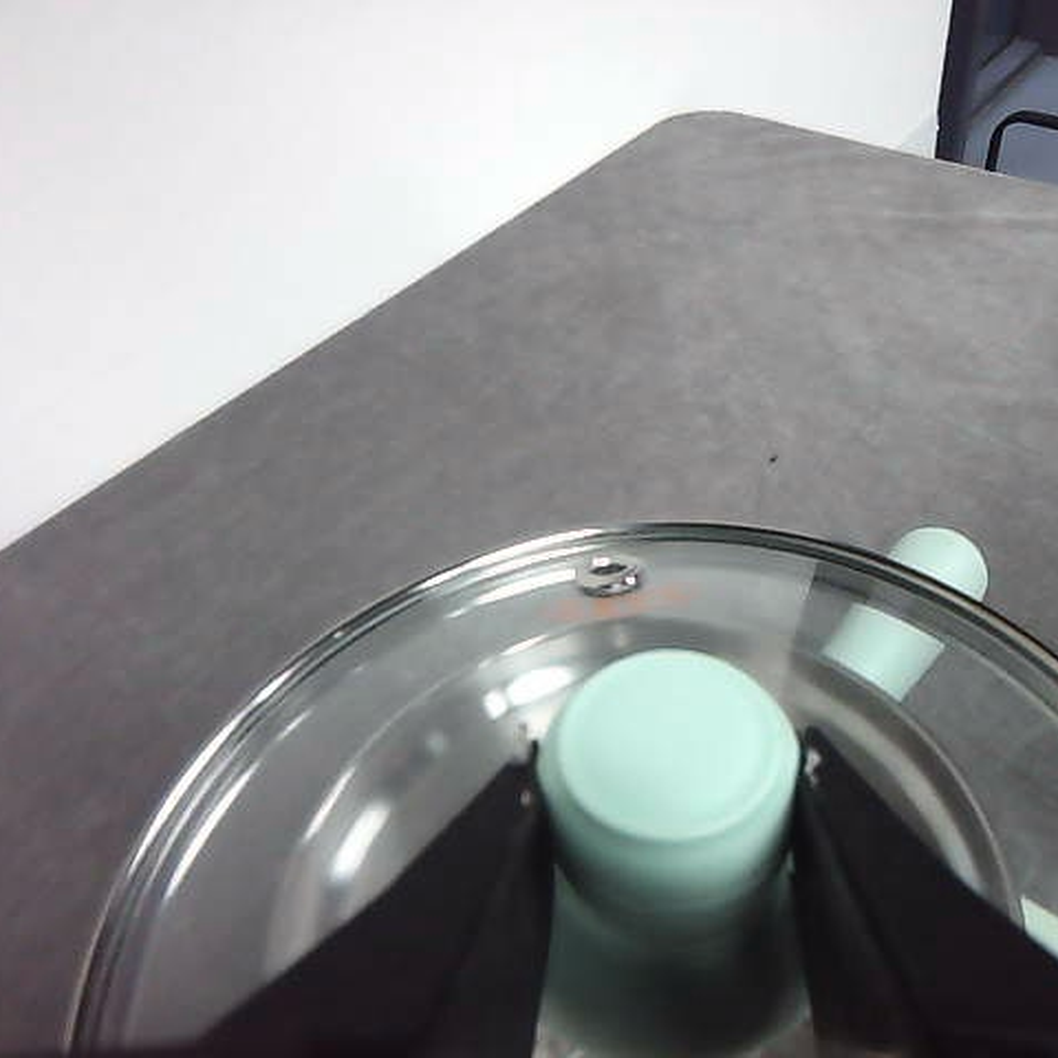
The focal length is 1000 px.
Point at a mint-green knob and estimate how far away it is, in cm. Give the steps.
Location: (666, 761)
Edge pixels: (591, 900), (748, 676)
Apparent size = √((748 − 591)² + (900 − 676)²) = 274 px
Real size ≈ 3.1 cm
Distance = focal length × real size ÷ apparent size = 1000 × 3.1 ÷ 274 = 11.3 cm
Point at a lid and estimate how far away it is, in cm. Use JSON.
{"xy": [369, 743], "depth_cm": 18.0}
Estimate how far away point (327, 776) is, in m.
0.174
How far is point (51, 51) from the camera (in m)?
0.426
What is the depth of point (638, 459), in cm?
52.6
